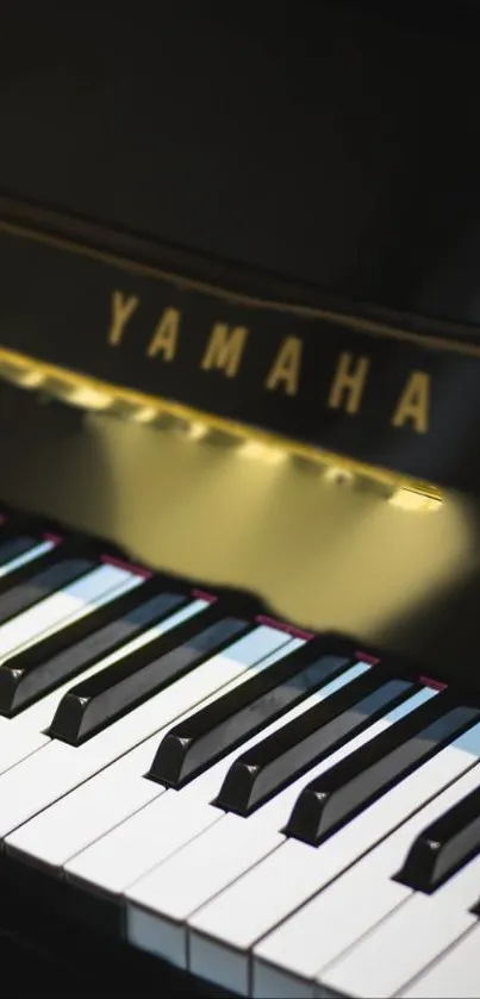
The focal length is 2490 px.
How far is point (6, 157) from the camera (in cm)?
100.2
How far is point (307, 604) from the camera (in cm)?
97.0
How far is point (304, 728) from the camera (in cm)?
90.9
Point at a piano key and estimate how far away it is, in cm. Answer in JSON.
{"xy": [224, 857], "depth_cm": 85.5}
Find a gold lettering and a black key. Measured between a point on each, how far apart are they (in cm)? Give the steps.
Gold lettering: pixel (415, 403), depth ≈ 90.9 cm
Black key: pixel (144, 673), depth ≈ 95.3 cm
Gap across the image ≈ 14.3 cm
Depth gap = 95.3 − 90.9 = 4.4 cm
Total distance = √(gap across the image² + depth gap²) = √(14.3² + 4.4²) = 15.0 cm
